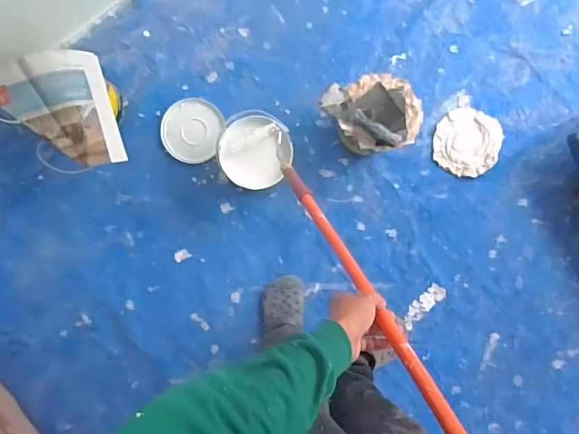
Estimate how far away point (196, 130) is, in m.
1.304
